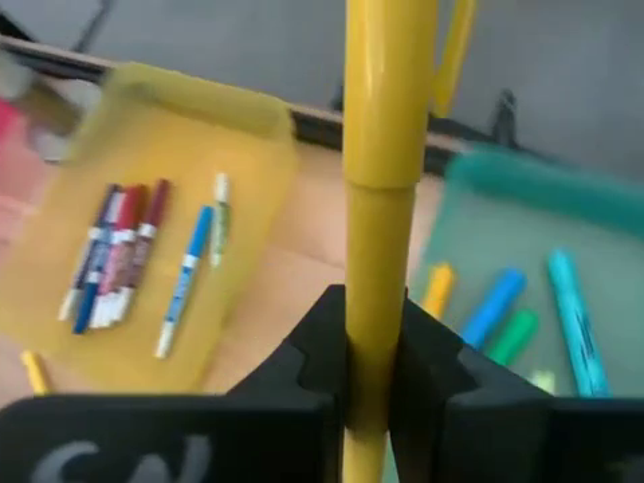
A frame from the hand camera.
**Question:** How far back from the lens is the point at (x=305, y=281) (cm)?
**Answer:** About 36.3 centimetres.

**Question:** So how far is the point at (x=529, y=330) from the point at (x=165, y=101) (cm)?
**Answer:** About 38.5 centimetres.

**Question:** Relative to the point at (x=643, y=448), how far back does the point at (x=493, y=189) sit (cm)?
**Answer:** About 29.2 centimetres.

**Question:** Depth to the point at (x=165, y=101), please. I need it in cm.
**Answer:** About 43.1 centimetres.

